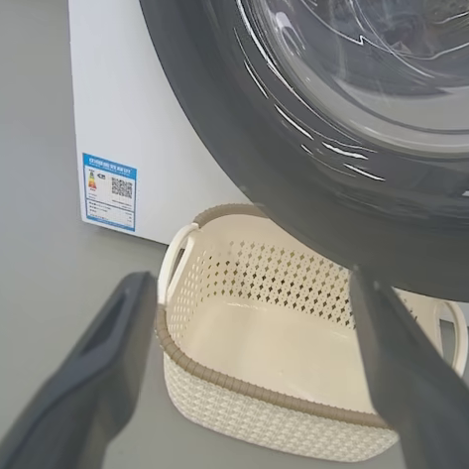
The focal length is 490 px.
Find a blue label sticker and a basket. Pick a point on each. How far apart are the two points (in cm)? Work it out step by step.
Blue label sticker: at (110, 179), depth: about 56.8 cm
Basket: at (255, 328), depth: about 58.7 cm
Gap across the image: about 24.6 cm
Depth gap = 58.7 - 56.8 = 1.9 cm
Total distance = sqrt(gap across the image^2 + depth gap^2) = sqrt(24.6^2 + 1.9^2) = 24.7 cm
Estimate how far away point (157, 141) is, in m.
0.520
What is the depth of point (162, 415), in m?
0.486
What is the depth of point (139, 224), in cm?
60.9
